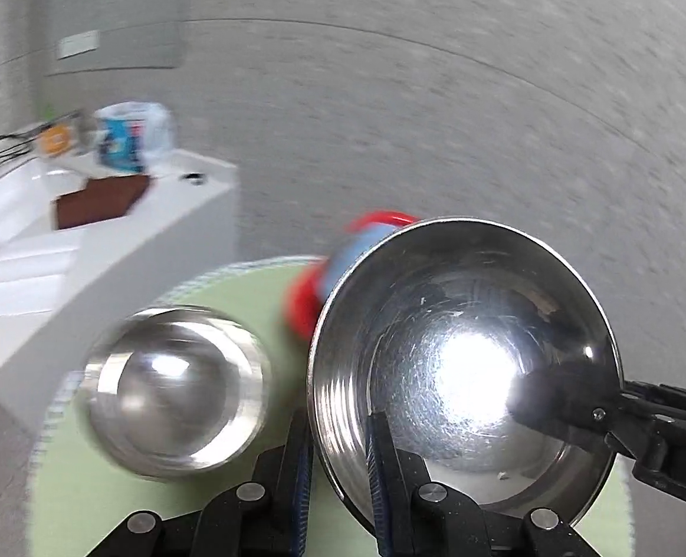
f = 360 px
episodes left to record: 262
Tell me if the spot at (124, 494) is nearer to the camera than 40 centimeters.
Yes
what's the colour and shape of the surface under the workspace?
round, light green
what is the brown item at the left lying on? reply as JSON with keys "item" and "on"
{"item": "brown item", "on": "white surface"}
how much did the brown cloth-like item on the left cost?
Can't tell its price from a photo.
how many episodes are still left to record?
There are 262 episodes left to record.
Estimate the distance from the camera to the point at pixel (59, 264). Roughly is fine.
~57 centimeters
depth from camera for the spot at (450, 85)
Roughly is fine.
~53 centimeters
